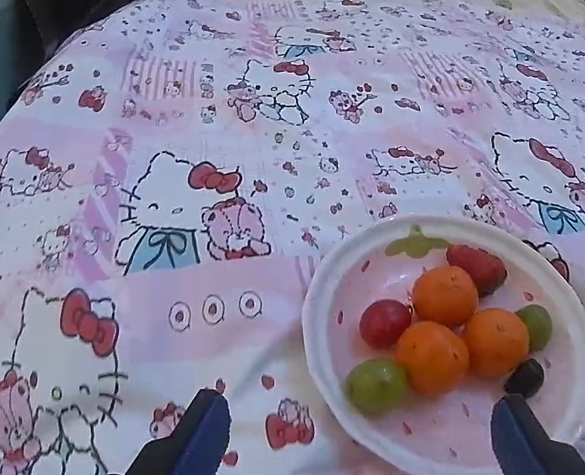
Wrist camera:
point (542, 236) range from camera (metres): 0.298
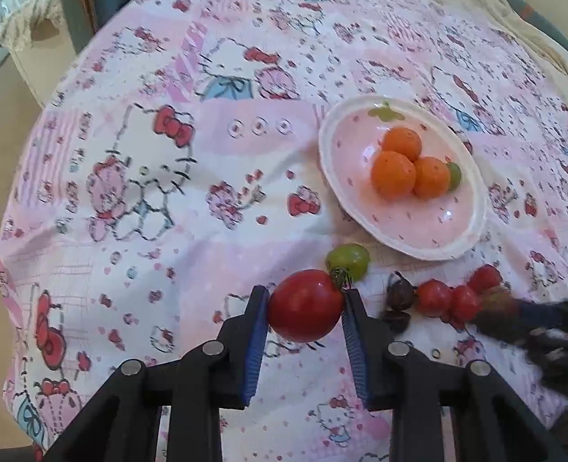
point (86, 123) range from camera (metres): 0.202
